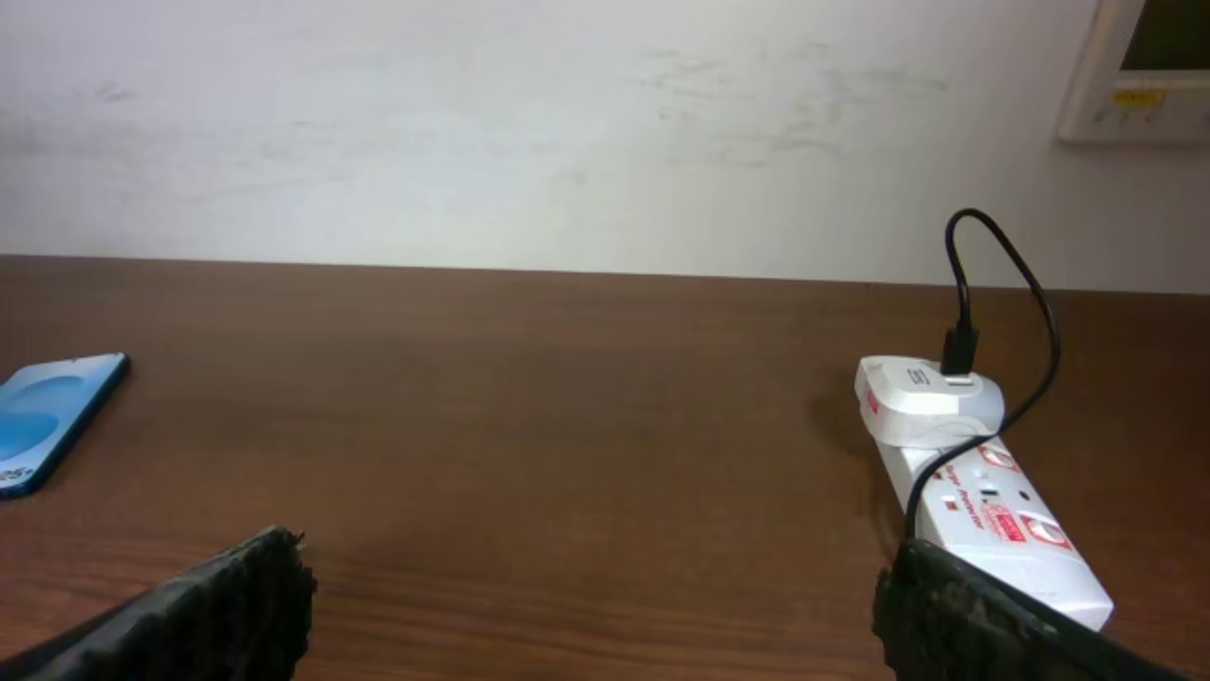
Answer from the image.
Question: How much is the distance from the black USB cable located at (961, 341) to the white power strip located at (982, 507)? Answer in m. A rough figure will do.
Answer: 0.09 meters

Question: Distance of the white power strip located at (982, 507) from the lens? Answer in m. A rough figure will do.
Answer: 0.30 meters

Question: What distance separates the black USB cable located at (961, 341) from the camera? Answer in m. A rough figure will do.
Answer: 0.34 meters

